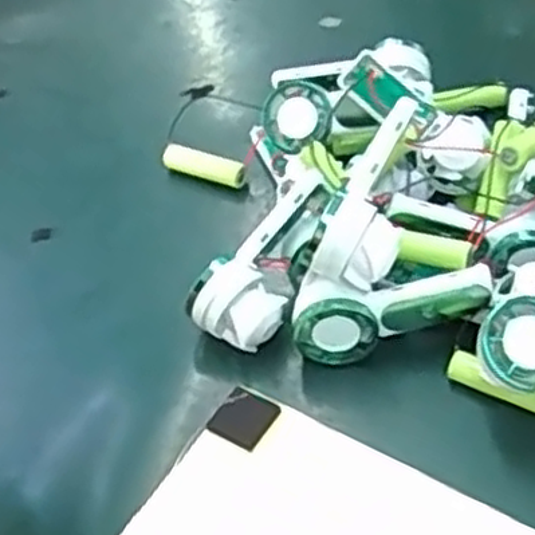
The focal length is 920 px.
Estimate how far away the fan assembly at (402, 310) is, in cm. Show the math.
Opposite edges: (291, 320), (490, 301)
Actual size ~ 9.7 cm
Apparent size = sqrt((490 - 291)**2 + (320 - 301)**2) = 200 px
Depth = focal length * actual size / apparent size = 920 * 9.7 / 200 = 44.6 cm
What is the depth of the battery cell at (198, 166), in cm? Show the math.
Opposite edges: (162, 154), (245, 178)
Actual size ~ 5.2 cm
Apparent size = sqrt((245 - 162)**2 + (178 - 154)**2) = 86 px
Depth = focal length * actual size / apparent size = 920 * 5.2 / 86 = 55.6 cm
